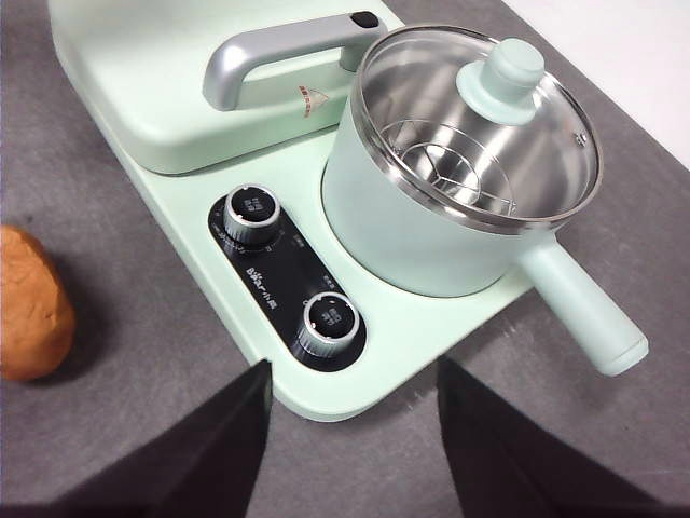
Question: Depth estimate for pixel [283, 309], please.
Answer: 11.3 in

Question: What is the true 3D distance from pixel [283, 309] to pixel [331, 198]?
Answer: 3.3 in

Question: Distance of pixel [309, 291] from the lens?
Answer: 11.7 in

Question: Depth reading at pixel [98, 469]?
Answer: 10.5 in

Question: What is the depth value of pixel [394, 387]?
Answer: 11.2 in

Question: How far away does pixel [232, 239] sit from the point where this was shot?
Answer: 11.8 in

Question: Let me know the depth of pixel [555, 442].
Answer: 3.2 in

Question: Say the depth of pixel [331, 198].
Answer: 12.7 in

